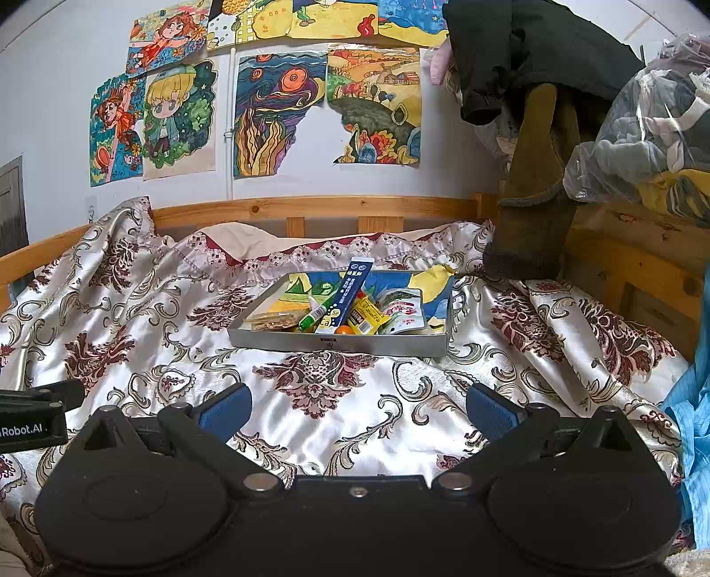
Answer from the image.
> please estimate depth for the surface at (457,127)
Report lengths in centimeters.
82.3
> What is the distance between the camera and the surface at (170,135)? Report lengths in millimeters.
787
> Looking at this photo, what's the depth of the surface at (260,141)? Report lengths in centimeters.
82.3
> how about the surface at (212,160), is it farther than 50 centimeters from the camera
yes
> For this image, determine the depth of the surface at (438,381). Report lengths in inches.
15.7
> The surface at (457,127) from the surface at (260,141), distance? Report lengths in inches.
22.0
